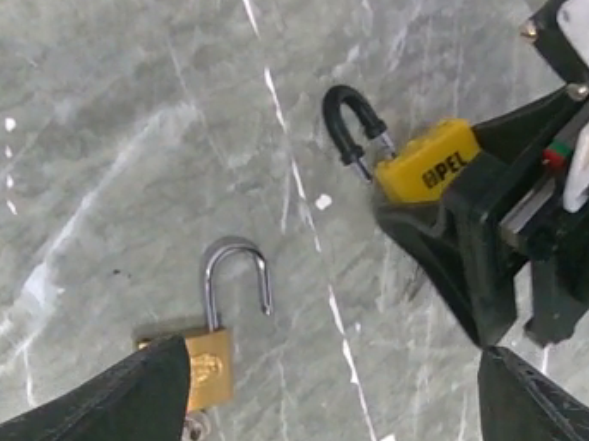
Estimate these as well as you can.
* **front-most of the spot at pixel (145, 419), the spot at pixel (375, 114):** The spot at pixel (145, 419)
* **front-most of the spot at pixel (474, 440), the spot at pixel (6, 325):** The spot at pixel (6, 325)
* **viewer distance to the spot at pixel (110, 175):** 11.5 in
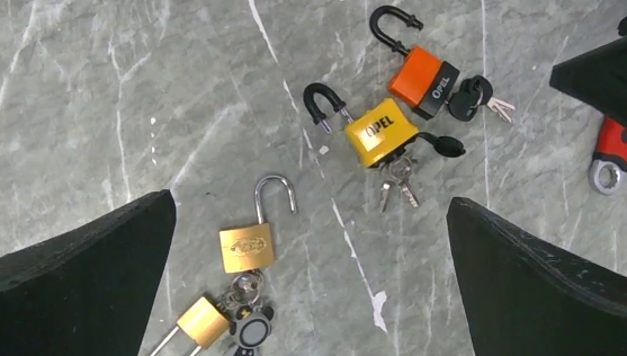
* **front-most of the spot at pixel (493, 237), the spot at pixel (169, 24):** The spot at pixel (493, 237)
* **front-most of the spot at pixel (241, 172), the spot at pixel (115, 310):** The spot at pixel (115, 310)
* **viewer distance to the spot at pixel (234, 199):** 14.4 in
